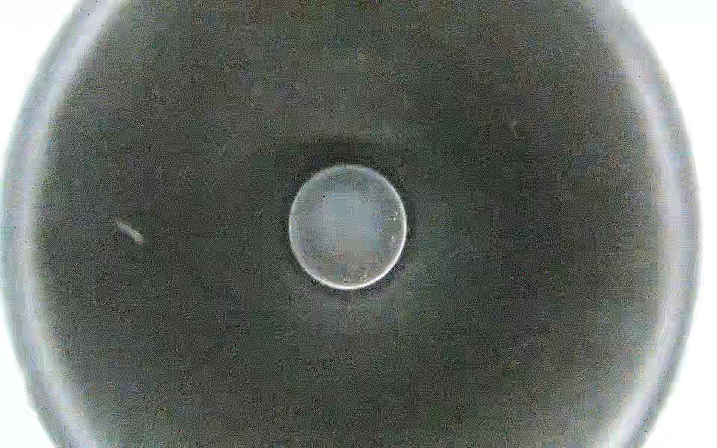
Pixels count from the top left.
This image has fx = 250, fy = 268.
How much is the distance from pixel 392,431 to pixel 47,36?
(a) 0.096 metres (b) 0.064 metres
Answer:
(a)
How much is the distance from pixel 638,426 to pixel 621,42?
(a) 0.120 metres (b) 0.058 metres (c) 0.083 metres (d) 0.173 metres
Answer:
(b)
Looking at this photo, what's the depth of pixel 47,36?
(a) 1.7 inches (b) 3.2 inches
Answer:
(a)
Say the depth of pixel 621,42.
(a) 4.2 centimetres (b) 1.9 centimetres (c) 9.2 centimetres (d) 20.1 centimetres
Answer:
(a)
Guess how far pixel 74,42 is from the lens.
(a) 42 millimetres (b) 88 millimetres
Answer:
(a)
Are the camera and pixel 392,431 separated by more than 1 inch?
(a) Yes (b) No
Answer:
(a)
